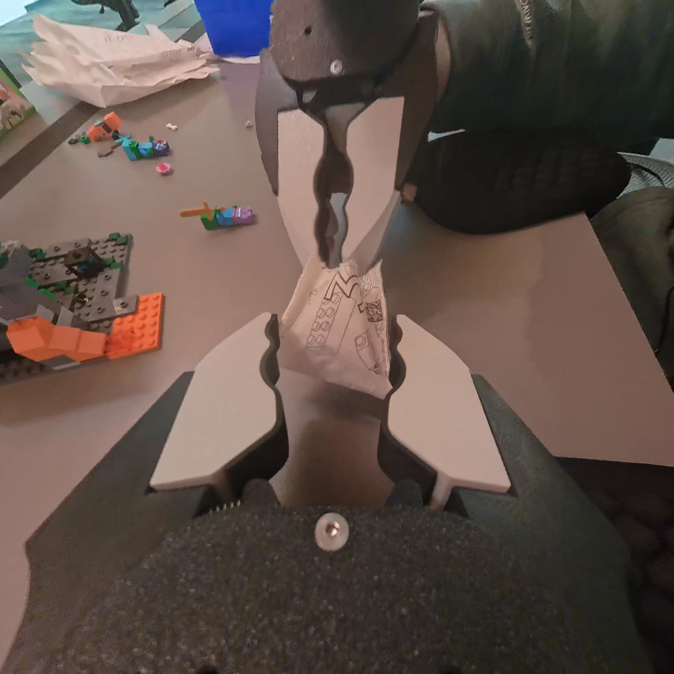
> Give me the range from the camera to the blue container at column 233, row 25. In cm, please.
The estimated depth of the blue container at column 233, row 25 from the camera is 45.6 centimetres.
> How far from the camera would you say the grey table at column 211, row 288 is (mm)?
The depth of the grey table at column 211, row 288 is 219 millimetres.
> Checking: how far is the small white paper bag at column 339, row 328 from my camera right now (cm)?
Along the camera's viewing axis, the small white paper bag at column 339, row 328 is 12.9 centimetres out.
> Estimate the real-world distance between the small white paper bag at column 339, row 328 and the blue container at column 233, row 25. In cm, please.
The small white paper bag at column 339, row 328 and the blue container at column 233, row 25 are 61.9 centimetres apart.
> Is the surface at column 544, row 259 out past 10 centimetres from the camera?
yes
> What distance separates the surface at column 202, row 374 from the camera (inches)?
The surface at column 202, row 374 has a depth from the camera of 3.5 inches.
